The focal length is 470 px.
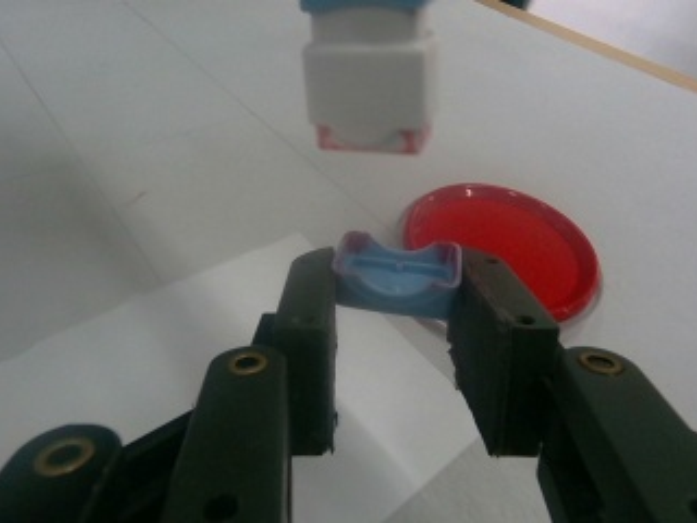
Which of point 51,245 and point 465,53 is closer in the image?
point 51,245

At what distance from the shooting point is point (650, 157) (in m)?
0.270

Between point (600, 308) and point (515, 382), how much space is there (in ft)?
0.447

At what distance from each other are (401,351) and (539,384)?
0.093m

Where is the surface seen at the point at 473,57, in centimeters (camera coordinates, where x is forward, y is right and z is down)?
(35.1, 9.4, -15.2)

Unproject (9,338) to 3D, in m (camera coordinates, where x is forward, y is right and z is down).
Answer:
(0.150, -0.108, 0.025)

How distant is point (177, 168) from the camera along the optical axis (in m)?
0.221

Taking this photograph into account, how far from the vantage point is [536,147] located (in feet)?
0.873

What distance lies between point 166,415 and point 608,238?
0.196 meters

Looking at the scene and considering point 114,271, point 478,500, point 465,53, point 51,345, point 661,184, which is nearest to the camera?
point 478,500

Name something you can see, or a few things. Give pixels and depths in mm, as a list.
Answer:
- red dish [506, 245]: 185 mm

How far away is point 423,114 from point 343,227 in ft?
0.380

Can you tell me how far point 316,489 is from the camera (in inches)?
4.97

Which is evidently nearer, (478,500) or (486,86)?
(478,500)

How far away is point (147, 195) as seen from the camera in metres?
0.206

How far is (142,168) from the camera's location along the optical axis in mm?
219

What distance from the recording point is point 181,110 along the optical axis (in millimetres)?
259

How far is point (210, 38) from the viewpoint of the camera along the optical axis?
1.083 ft
